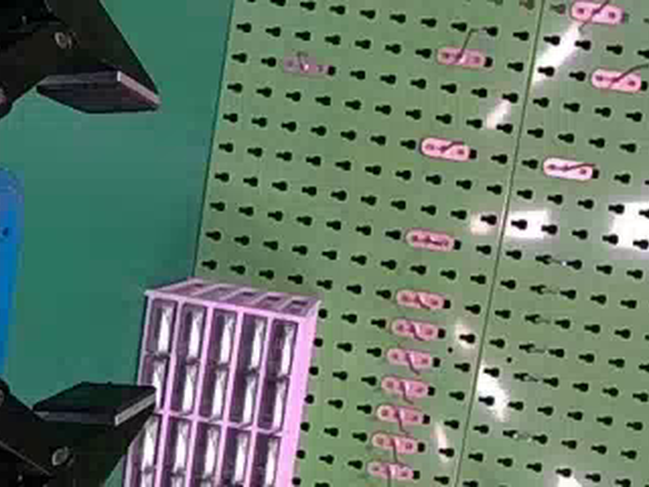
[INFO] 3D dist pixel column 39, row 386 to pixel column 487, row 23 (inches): 30.1
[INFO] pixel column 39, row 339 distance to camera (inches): 16.8
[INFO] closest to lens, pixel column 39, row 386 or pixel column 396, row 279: pixel column 39, row 386
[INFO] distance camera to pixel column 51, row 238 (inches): 16.6
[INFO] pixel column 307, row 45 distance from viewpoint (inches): 28.3
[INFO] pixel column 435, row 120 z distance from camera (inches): 27.5
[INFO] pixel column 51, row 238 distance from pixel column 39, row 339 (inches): 3.8
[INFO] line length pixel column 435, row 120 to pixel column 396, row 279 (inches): 10.4
